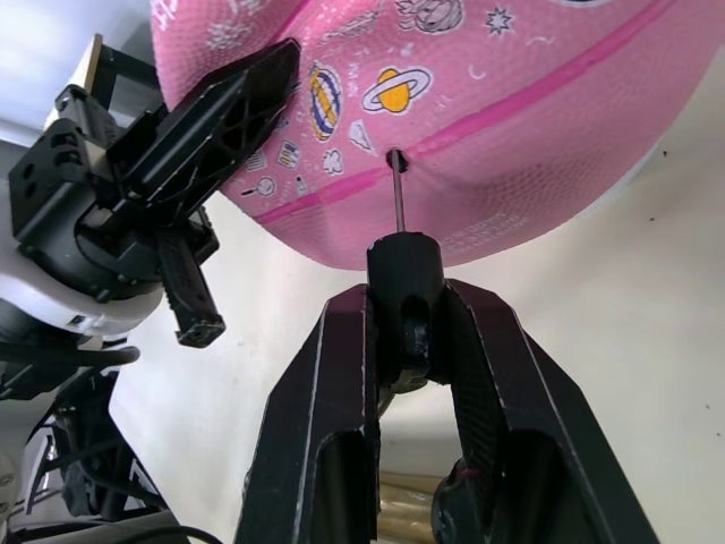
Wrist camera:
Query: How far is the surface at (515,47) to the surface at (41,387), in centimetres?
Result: About 18.7 cm.
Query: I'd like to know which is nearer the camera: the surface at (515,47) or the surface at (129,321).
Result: The surface at (515,47).
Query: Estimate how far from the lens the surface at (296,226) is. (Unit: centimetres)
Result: About 15.4 cm.
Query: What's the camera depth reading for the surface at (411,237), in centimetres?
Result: About 9.8 cm.
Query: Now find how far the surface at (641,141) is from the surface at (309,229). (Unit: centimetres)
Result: About 10.0 cm.
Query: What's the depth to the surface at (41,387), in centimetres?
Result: About 16.0 cm.
